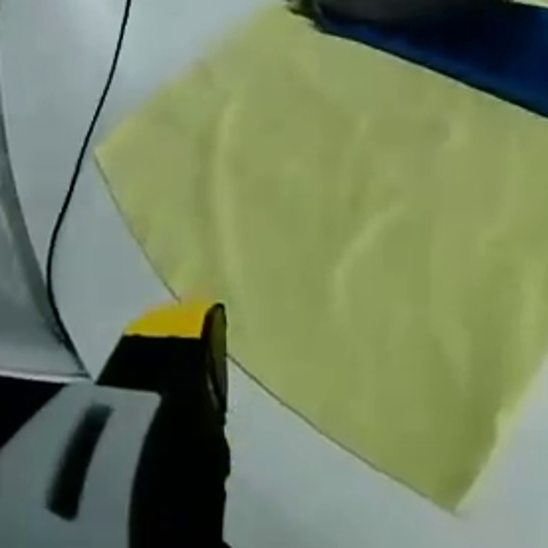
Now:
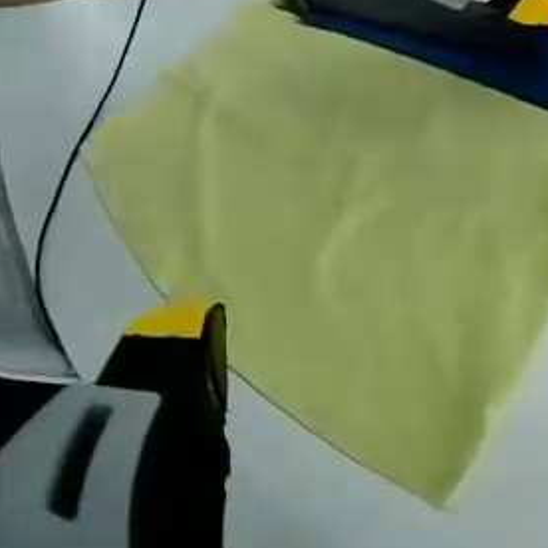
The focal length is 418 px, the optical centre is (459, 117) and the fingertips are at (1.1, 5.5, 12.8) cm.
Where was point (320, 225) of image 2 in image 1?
[333, 229]
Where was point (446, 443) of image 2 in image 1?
[457, 448]
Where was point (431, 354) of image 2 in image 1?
[441, 360]
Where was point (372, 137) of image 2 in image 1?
[385, 144]
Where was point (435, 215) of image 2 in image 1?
[448, 224]
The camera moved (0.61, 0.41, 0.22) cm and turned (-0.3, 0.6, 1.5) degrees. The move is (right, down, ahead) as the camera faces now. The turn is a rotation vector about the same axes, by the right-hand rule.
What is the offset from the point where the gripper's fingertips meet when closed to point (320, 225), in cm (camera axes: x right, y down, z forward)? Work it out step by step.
In image 1: (333, 229)
Lens distortion: too large to triangulate
Depth ≈ 21.6 cm
Right of the camera ≈ -7.6 cm
Down from the camera ≈ 5.9 cm
From the fingertips = (right, down, depth) − fingertips = (-7.6, 5.9, 21.6) − (1.1, 5.5, 12.8) = (-8.7, 0.4, 8.8) cm
Between the fingers? no
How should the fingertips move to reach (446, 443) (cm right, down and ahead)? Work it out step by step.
In image 1: (457, 448)
Lens distortion: too large to triangulate
Depth ≈ 14.1 cm
Right of the camera ≈ -0.5 cm
Down from the camera ≈ 14.1 cm
From the fingertips = (right, down, depth) − fingertips = (-0.5, 14.1, 14.1) − (1.1, 5.5, 12.8) = (-1.6, 8.6, 1.3) cm
Between the fingers? no
